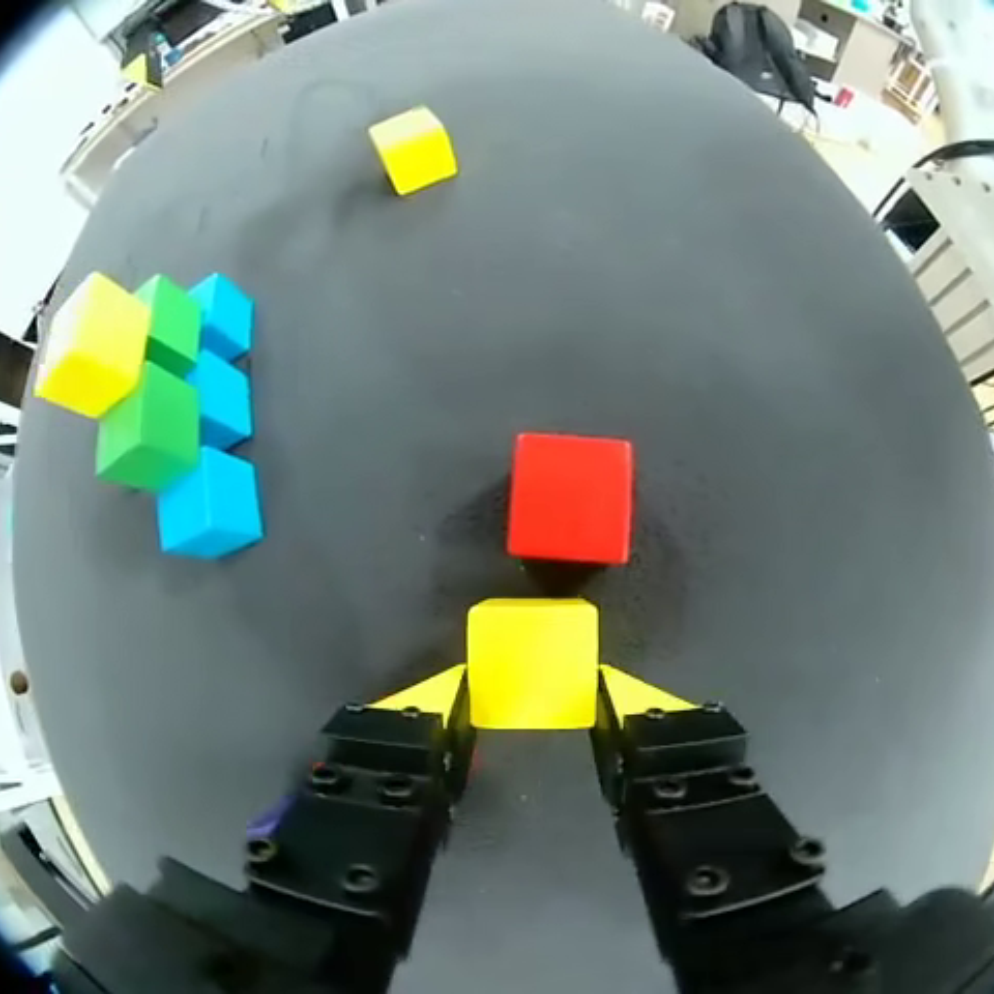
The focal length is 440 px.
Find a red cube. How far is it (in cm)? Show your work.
Position in the image: (568, 477)
Edge pixels: (566, 559), (576, 437)
Span in pixels = √((576 − 566)² + (559 − 437)²) = 122 px
Real span ≈ 3.1 cm
Distance from the camera = focal length × real span / span in pixels = 440 × 3.1 / 122 = 11.2 cm
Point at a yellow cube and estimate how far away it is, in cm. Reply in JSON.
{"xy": [533, 651], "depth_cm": 9.3}
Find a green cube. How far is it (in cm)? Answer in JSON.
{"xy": [160, 454], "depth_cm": 9.7}
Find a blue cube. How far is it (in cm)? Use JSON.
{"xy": [228, 311], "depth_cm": 14.0}
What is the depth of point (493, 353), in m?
0.15
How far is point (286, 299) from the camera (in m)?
0.16
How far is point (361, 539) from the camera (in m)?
0.14
